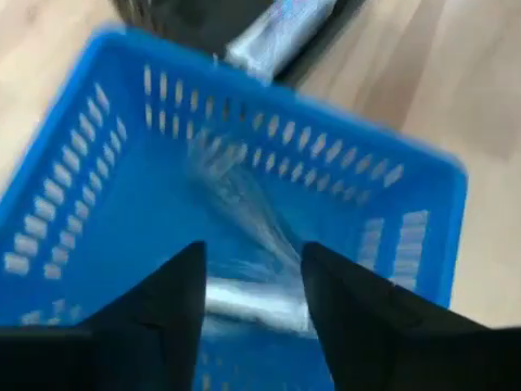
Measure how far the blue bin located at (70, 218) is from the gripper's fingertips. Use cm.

8.3

